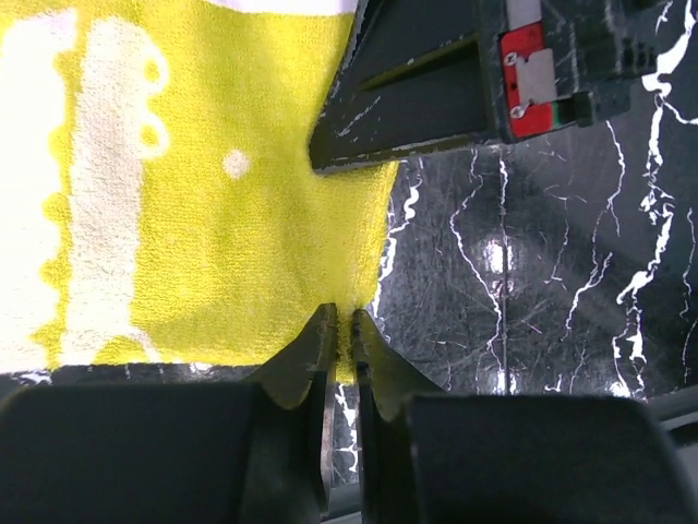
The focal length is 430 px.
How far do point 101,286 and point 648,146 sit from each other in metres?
0.237

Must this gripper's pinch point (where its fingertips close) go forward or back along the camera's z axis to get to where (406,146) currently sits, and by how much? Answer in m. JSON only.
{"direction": "back", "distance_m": 0.025}

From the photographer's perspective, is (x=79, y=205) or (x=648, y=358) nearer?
(x=79, y=205)

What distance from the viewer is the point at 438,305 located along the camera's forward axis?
198mm

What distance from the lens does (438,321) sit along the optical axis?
200 millimetres

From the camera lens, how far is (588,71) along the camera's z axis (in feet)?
0.258

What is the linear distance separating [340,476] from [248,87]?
0.187 metres

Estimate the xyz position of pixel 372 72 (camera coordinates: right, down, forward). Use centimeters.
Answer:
(0.7, -5.8, 12.8)

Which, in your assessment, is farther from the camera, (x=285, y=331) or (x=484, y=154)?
(x=484, y=154)

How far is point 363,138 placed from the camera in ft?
0.447

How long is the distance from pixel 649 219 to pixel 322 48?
0.577 feet

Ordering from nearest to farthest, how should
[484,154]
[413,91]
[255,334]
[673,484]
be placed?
[673,484] → [413,91] → [255,334] → [484,154]

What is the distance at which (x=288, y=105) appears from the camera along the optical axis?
146 mm

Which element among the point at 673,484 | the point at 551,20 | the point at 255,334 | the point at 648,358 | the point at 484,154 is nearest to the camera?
the point at 673,484

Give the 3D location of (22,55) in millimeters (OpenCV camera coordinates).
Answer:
(-99, -64, 127)

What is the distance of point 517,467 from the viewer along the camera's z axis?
0.030 meters

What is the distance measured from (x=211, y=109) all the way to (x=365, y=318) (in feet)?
0.281

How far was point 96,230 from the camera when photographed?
0.465 feet

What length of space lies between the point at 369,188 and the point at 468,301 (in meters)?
0.085

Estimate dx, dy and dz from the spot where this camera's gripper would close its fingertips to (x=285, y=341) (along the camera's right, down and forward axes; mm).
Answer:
(-22, 8, 5)

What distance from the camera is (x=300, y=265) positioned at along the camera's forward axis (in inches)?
6.00

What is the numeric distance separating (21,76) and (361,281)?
0.121 m

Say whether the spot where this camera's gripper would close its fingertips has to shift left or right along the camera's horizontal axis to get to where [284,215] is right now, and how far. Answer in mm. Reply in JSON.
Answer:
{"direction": "left", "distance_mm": 22}

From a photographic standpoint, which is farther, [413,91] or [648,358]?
[648,358]

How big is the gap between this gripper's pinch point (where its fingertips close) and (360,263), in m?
0.022

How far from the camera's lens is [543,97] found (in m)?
0.080

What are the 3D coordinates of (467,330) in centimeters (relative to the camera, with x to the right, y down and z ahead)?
(5.6, 3.1, 20.5)
